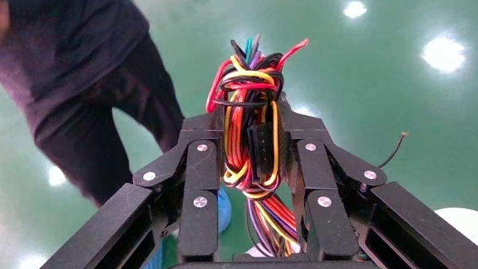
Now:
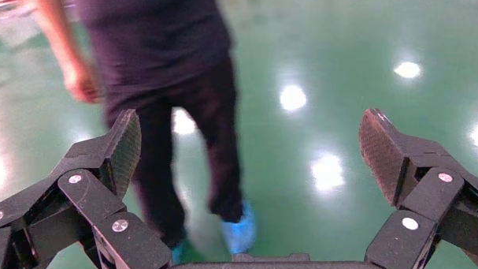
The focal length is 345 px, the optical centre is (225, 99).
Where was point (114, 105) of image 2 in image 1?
[37, 125]
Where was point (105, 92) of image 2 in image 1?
[26, 112]
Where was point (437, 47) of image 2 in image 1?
out of view
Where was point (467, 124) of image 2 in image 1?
[414, 44]
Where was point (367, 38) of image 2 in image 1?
out of view
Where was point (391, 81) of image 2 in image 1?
[341, 24]
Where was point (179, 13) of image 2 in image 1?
[74, 7]
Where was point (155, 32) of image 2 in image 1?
[53, 34]
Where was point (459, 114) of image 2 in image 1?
[405, 38]
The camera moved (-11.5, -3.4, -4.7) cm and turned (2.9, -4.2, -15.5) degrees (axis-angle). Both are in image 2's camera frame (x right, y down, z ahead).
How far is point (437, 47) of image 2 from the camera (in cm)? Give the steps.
Same point in image 1: out of view, so can't triangulate
Estimated depth ~ 267.7 cm
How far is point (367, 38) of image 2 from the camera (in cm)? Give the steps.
Same point in image 1: out of view, so can't triangulate
Estimated depth ~ 304.6 cm
